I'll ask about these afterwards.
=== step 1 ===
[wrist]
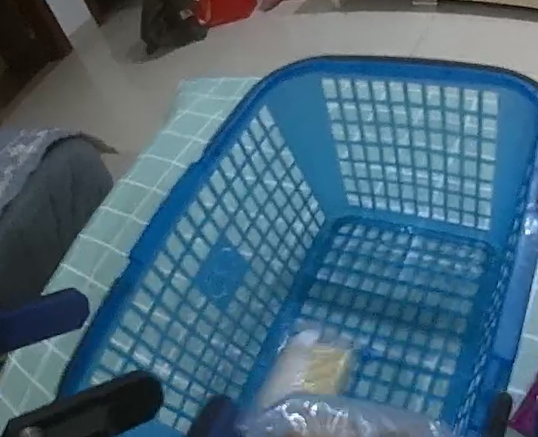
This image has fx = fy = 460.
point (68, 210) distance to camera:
707 mm
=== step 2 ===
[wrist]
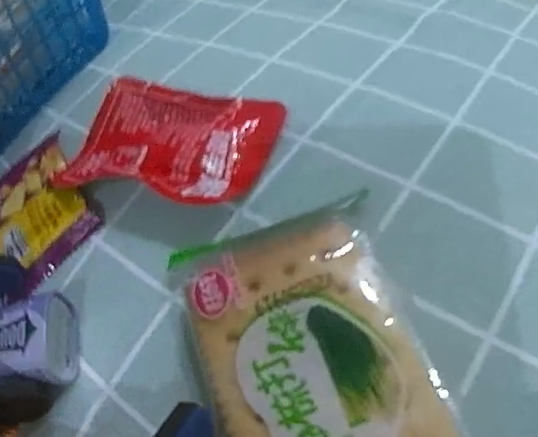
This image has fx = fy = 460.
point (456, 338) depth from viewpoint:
129 mm
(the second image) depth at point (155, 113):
197 mm
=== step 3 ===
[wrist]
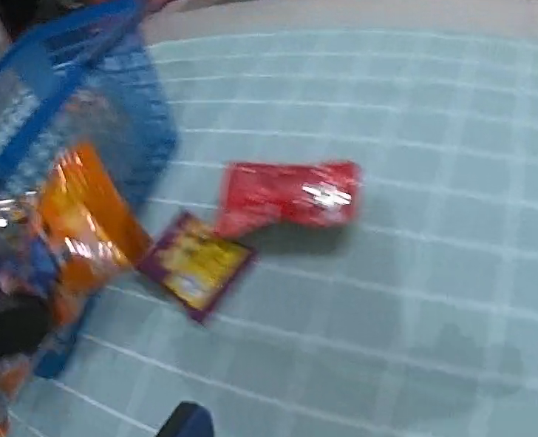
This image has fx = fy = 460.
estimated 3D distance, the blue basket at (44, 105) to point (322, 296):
201 mm
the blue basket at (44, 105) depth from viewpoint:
236 mm
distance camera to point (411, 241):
264 mm
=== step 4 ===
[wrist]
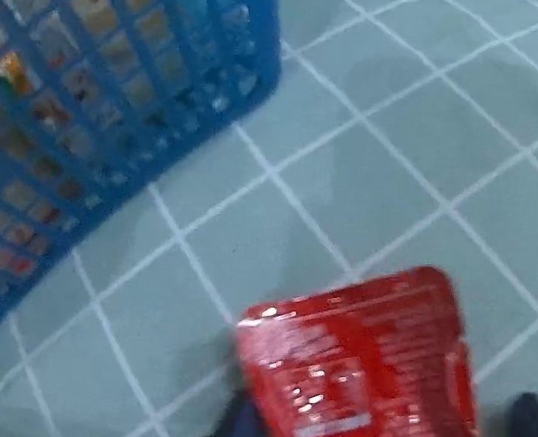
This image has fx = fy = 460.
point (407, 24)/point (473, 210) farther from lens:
point (407, 24)
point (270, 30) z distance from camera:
143 mm
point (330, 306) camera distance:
123 mm
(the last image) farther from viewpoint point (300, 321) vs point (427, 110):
point (427, 110)
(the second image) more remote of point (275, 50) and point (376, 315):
point (275, 50)
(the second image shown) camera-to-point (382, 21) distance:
230 mm
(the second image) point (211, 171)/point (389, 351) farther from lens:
point (211, 171)
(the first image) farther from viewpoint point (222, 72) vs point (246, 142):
point (222, 72)
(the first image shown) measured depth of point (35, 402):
344 mm
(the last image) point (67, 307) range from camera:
166 mm
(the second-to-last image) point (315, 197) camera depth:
292 mm
